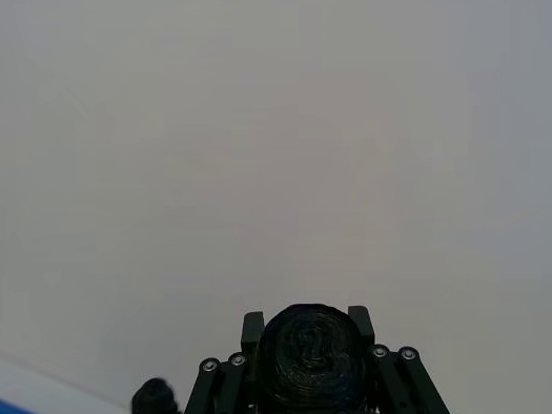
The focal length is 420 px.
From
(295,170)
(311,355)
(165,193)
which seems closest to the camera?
(311,355)

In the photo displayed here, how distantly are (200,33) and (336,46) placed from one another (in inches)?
6.04

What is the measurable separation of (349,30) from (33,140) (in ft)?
1.45

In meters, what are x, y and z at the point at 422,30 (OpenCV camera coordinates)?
(0.129, -0.155, 0.351)

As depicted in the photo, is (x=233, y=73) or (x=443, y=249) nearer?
(x=443, y=249)

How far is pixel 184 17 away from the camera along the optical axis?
443 millimetres

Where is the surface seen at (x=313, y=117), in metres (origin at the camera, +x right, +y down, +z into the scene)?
(0.037, -0.089, 0.405)

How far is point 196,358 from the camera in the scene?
1.688 ft

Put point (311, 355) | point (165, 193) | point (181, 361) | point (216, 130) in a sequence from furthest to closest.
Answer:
point (181, 361)
point (165, 193)
point (216, 130)
point (311, 355)

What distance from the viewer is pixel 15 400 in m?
0.57

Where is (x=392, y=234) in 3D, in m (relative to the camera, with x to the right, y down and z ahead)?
(0.112, 0.027, 0.394)

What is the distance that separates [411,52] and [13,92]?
51.6 centimetres

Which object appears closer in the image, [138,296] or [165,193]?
[165,193]

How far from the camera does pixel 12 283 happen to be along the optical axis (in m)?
0.62

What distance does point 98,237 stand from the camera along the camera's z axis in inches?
21.38

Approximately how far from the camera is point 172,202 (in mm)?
489

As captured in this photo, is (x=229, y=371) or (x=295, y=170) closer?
(x=229, y=371)

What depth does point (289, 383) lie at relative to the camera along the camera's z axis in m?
0.13

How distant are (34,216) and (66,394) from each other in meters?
0.25

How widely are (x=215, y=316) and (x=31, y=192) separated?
31.4cm

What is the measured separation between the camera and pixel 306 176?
0.42m

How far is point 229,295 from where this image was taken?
0.48 metres

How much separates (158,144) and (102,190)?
106 mm
